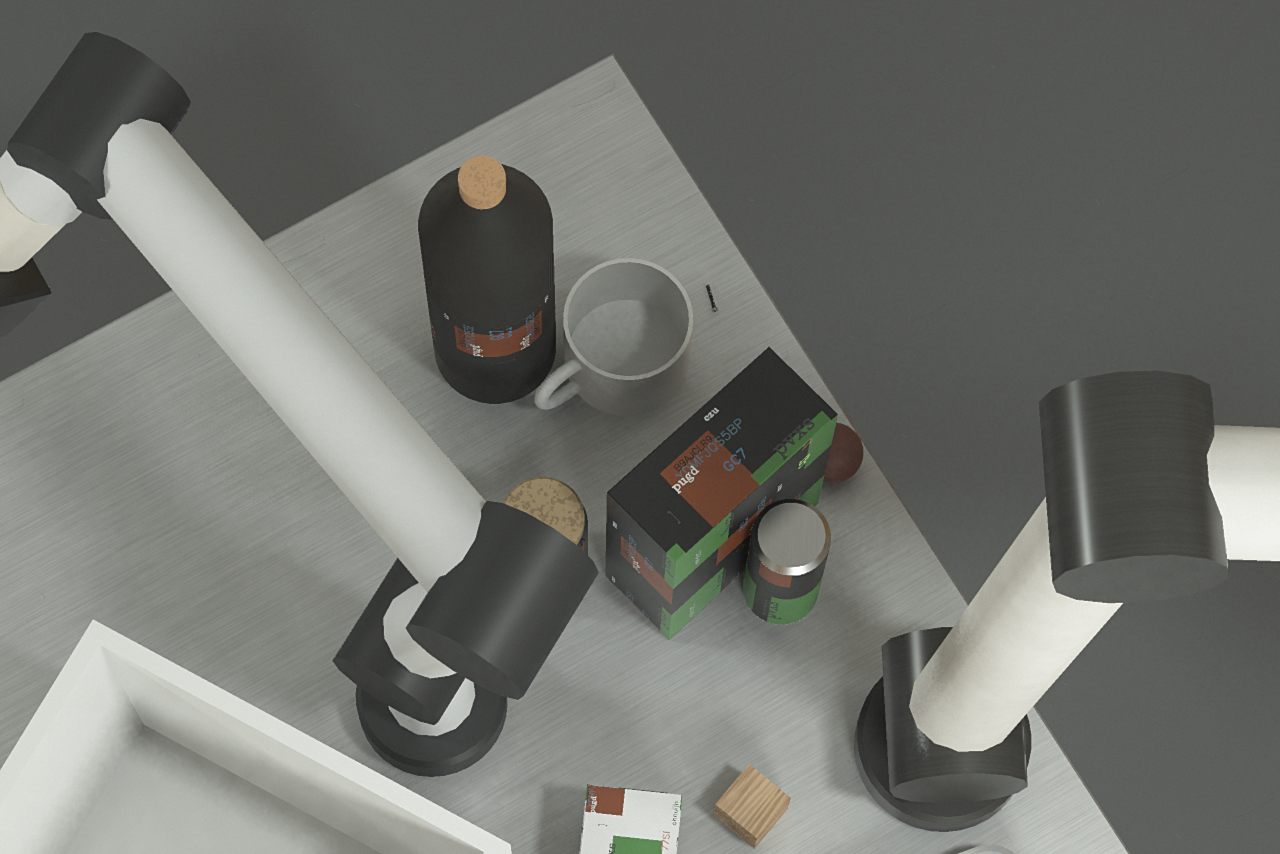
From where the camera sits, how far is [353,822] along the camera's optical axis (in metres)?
2.182

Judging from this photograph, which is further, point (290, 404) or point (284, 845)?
point (284, 845)

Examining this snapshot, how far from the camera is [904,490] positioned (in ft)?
10.477

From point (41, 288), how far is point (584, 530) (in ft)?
1.288

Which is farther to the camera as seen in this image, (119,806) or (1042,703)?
(1042,703)

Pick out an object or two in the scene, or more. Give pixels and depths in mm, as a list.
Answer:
- can (786, 561): 2175 mm
- bottle (489, 280): 2124 mm

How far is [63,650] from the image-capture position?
2286 mm

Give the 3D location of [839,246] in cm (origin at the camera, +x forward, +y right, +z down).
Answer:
(327.3, 19.9, -18.0)

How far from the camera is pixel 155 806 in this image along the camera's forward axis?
2.249m

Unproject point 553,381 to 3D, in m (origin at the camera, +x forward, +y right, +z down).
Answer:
(2.283, -0.060, -0.032)

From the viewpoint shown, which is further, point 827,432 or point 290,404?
point 827,432

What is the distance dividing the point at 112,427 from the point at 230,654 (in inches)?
7.44

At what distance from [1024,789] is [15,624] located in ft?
2.328

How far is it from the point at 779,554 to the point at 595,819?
0.214m

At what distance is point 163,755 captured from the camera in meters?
2.260

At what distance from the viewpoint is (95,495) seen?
2.322 meters

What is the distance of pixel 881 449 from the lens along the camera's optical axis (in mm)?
3206

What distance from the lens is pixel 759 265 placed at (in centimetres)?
326.6
